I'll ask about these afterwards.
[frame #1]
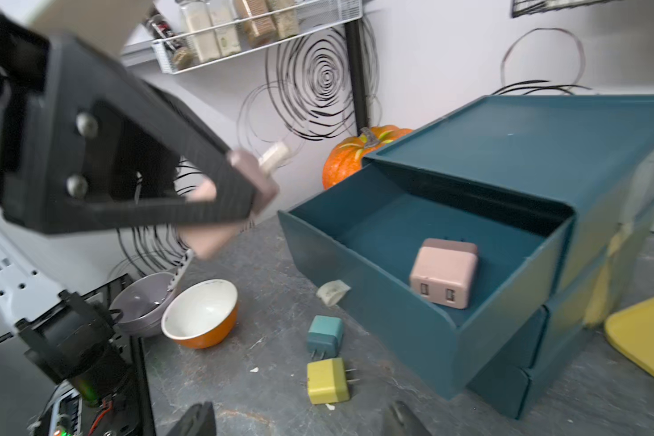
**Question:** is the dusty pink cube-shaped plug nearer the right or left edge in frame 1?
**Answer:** right

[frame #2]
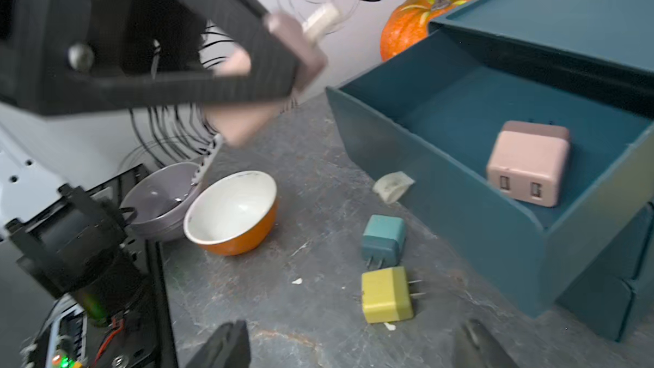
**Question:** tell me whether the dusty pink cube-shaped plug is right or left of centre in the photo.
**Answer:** right

